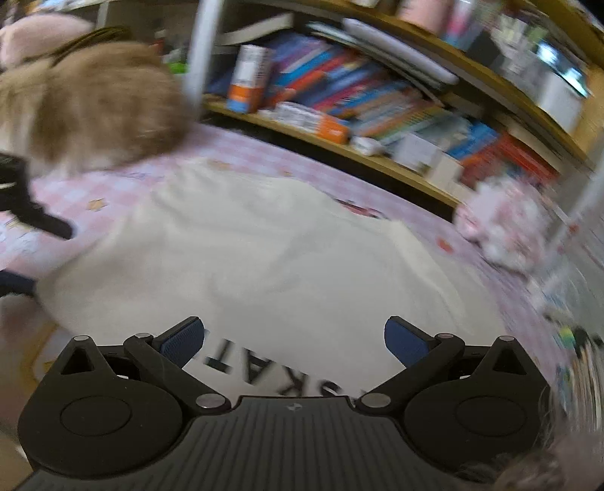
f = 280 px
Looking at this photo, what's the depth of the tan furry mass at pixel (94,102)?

28.2 cm

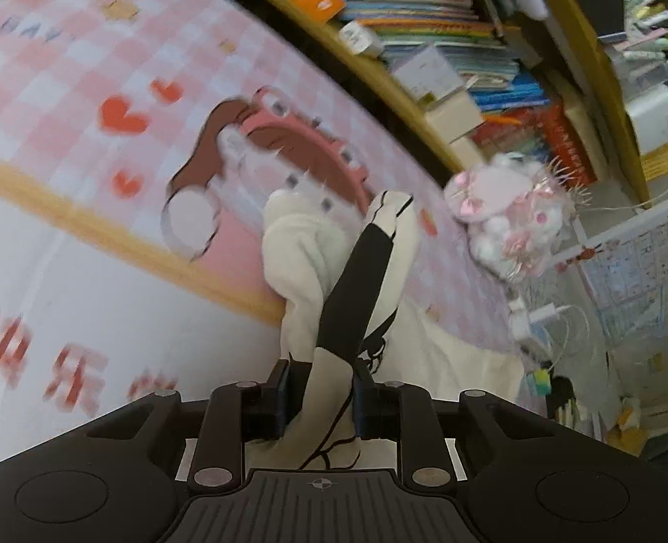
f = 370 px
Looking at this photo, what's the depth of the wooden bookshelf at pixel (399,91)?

47.0 cm

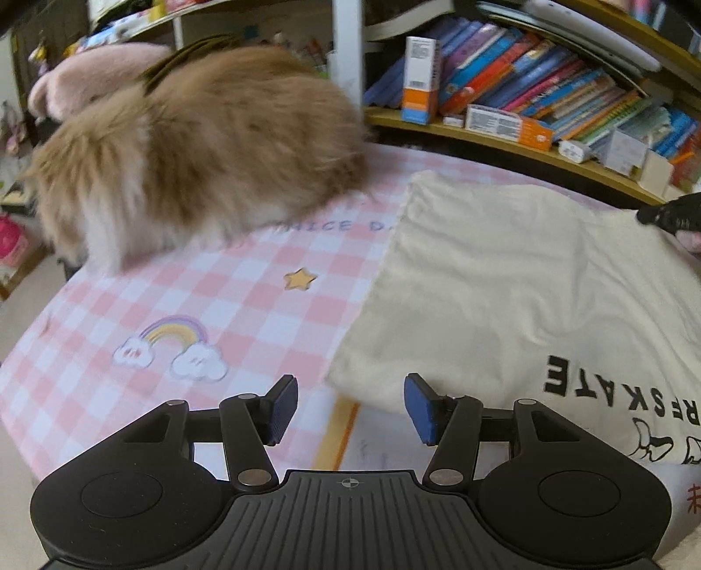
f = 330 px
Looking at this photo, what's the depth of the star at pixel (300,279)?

26.3 cm

